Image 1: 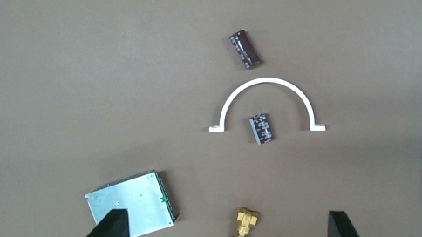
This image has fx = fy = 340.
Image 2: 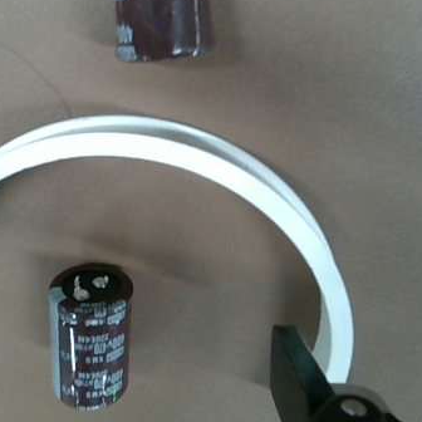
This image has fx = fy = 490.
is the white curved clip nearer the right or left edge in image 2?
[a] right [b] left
[b] left
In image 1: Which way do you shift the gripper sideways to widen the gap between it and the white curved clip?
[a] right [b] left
[b] left
